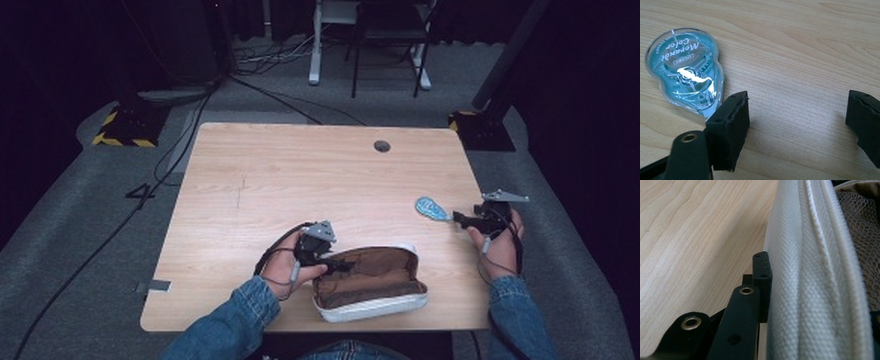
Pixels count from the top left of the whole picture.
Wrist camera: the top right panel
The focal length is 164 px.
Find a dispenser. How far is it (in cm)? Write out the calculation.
Position in the image: (686, 70)
Edge pixels: (661, 91), (718, 55)
Size in the image = √((718 - 661)² + (91 - 55)²) = 67 px
True size ≈ 4.7 cm
Depth = focal length · true size / size in the image = 164 · 4.7 / 67 = 11.5 cm
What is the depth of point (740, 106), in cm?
7.7
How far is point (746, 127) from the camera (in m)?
0.10
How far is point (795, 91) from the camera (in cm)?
12.1
